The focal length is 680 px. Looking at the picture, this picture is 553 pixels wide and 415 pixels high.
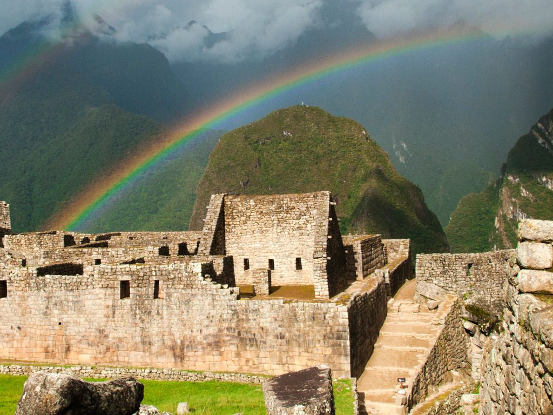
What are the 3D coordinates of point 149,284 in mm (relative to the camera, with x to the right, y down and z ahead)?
(-2844, 1723, 15046)

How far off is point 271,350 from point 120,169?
64332 mm

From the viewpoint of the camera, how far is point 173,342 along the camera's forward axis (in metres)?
15.0

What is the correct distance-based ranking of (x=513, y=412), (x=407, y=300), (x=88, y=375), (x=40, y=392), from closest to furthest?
(x=40, y=392) → (x=513, y=412) → (x=88, y=375) → (x=407, y=300)

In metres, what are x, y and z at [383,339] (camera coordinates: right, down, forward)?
(2.73, 3.39, 17.97)

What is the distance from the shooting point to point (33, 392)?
18.2 feet

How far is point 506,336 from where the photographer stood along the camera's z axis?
8528 mm

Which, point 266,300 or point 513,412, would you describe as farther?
point 266,300

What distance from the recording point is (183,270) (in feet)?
48.9

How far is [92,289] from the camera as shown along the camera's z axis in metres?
15.3

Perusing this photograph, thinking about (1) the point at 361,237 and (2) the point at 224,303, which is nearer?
(2) the point at 224,303

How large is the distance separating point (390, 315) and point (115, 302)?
344 inches

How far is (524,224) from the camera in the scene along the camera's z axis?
7934mm

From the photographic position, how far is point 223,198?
70.4 feet

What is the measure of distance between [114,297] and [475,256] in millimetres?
13722

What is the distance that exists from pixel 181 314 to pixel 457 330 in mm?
7445

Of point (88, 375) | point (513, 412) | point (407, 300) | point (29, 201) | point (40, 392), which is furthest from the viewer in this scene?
point (29, 201)

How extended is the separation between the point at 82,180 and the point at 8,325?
59162 mm

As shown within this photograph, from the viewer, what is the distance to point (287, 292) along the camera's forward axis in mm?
19254

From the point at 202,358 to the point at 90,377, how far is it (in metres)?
2.45

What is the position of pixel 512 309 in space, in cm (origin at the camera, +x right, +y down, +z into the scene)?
(272, 119, 827)

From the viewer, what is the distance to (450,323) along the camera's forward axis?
703 inches
